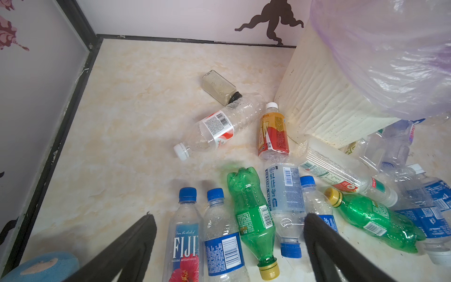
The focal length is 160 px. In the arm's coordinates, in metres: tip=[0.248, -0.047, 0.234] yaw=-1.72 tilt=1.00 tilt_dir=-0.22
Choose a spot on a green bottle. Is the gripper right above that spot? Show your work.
Green bottle: pixel (256, 223)
Where the gripper would land: (215, 230)
Error right in the picture: about 0.063 m
Error up in the picture: about 0.010 m
Picture right, in the arm's axes = (cos(yaw), sin(yaw)) = (cos(-1.72), sin(-1.72)) = (-0.149, -0.989)
Picture up, in the arm's axes = (-sin(yaw), cos(yaw)) = (0.989, -0.149)
Move = error right * picture right + error up * picture up = 0.063 * (-0.149, -0.989) + 0.010 * (0.989, -0.149) = (0.001, -0.064) m
Goal = tip + move = (0.248, -0.047) + (0.001, -0.064) = (0.249, -0.111) m
Length of the move = sqrt(0.001^2 + (-0.064)^2) = 0.064 m
Lined up (within 0.02 m)? 0.064 >= 0.02, so no
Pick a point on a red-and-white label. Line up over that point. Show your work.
Red-and-white label: pixel (218, 123)
Where the gripper would land: (215, 230)
Error right in the picture: about -0.001 m
Error up in the picture: about 0.174 m
Picture right, in the arm's axes = (cos(yaw), sin(yaw)) = (cos(-1.72), sin(-1.72)) = (-0.149, -0.989)
Picture up, in the arm's axes = (-sin(yaw), cos(yaw)) = (0.989, -0.149)
Move = error right * picture right + error up * picture up = -0.001 * (-0.149, -0.989) + 0.174 * (0.989, -0.149) = (0.172, -0.025) m
Goal = tip + move = (0.248, -0.047) + (0.172, -0.025) = (0.420, -0.072) m
Length of the move = sqrt(0.172^2 + (-0.025)^2) = 0.174 m
Already lined up (within 0.02 m)? 0.174 >= 0.02, so no
